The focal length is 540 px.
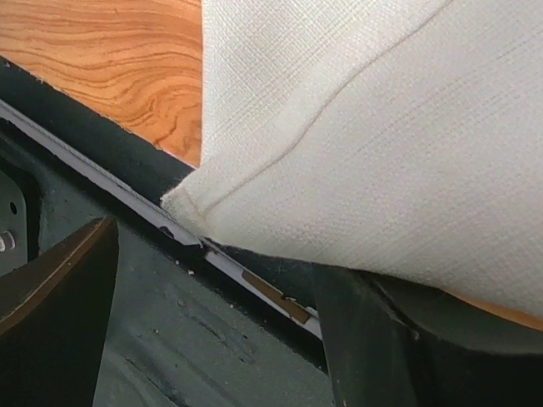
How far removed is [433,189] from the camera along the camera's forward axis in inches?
4.64

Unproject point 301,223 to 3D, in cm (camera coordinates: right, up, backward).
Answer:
(0.7, -0.4, -12.7)

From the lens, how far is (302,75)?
5.20 inches

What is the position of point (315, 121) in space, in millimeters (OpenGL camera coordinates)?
(10, 19, -128)

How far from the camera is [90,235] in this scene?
127 mm

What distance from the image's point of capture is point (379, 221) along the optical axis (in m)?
0.120

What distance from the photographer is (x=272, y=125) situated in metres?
0.135

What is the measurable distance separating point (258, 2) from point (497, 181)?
0.069 metres

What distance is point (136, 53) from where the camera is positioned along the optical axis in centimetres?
17.6

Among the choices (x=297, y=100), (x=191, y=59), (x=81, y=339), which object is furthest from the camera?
(x=191, y=59)

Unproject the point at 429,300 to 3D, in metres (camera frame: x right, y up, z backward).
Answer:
(0.026, -0.016, -0.093)

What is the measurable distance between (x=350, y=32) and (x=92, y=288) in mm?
83

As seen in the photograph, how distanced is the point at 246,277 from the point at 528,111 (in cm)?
11.6

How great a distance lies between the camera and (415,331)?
3.08 inches

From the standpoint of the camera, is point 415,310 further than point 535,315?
No

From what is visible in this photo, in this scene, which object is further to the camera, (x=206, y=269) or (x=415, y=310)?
(x=206, y=269)

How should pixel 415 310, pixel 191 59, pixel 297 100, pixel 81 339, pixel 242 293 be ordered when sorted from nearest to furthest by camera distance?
pixel 415 310, pixel 81 339, pixel 297 100, pixel 191 59, pixel 242 293

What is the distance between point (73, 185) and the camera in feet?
0.739

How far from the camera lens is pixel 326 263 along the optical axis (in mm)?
128

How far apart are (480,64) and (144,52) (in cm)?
10.7

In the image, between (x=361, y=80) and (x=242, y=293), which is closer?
(x=361, y=80)

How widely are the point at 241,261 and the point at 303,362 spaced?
1.81 inches
